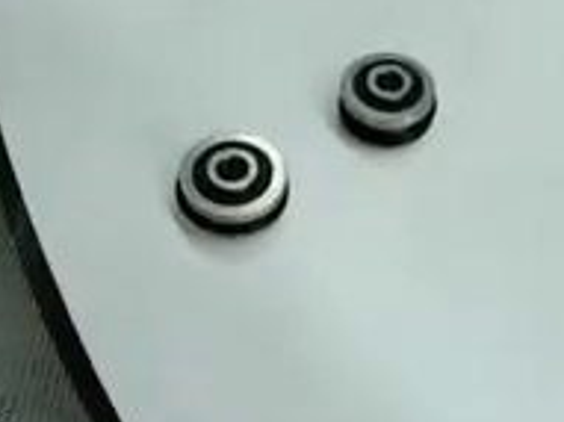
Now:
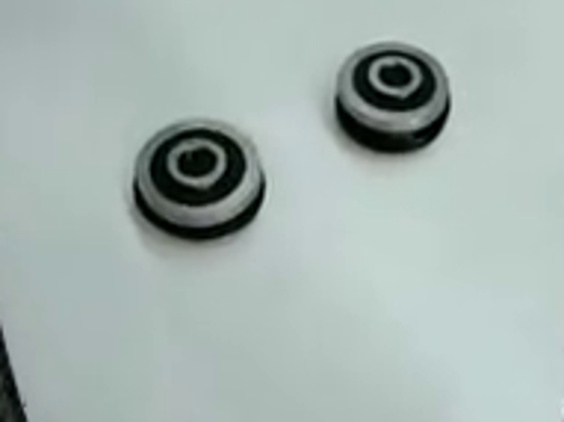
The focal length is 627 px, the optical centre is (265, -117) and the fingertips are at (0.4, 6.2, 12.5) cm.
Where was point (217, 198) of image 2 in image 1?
[251, 198]
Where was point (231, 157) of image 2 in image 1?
[261, 163]
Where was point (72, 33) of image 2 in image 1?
[90, 59]
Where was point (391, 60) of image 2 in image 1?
[385, 68]
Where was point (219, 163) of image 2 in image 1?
[251, 169]
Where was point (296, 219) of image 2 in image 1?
[314, 212]
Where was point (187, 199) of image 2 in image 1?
[226, 200]
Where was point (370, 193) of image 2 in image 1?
[375, 184]
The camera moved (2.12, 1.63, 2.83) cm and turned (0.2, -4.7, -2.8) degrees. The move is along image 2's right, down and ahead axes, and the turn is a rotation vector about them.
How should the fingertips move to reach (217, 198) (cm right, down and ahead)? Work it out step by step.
Same point in image 1: (251, 198)
Lens distortion: large, but it mostly cancels out here
Without the rotation = (251, 198) rotated by (-0.2, 4.7, 2.8) degrees = (287, 201)
Shift in x = 287 - 217 = 70 px
Pixels from centre = 287 - 265 = 22 px
Depth = (focal length · move right - pixels from centre · move ahead) / shift = (627 · 2.12 - 22 · 2.83) / 70 = (1329.24 - 62.26) / 70 = 1266.98 / 70 = 18.1 cm
Right of the camera ≈ -1.5 cm
Down from the camera ≈ 10.0 cm
From the fingertips = (right, down, depth) - fingertips = (-1.5, 10.0, 18.1) - (0.4, 6.2, 12.5) = (-1.9, 3.8, 5.6) cm
If I closed now, would that point be between the fingertips? no
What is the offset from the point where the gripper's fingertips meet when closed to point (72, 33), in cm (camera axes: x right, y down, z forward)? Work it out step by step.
Same point in image 1: (90, 59)
Lens distortion: large, but it mostly cancels out here
Without the rotation = (90, 59) rotated by (-0.2, 4.7, 2.8) degrees = (136, 51)
Shift in x = 136 - 72 = 64 px
Pixels from centre = 136 - 265 = -129 px
Depth = (focal length · move right - pixels from centre · move ahead) / shift = (627 · 2.12 - (-129) · 2.83) / 64 = (1329.24 - (-365.07)) / 64 = 1694.31 / 64 = 26.5 cm
Right of the camera ≈ -8.6 cm
Down from the camera ≈ 6.7 cm
From the fingertips = (right, down, depth) - fingertips = (-8.6, 6.7, 26.5) - (0.4, 6.2, 12.5) = (-9.0, 0.5, 14.0) cm
If I closed now, would that point be between the fingertips? no
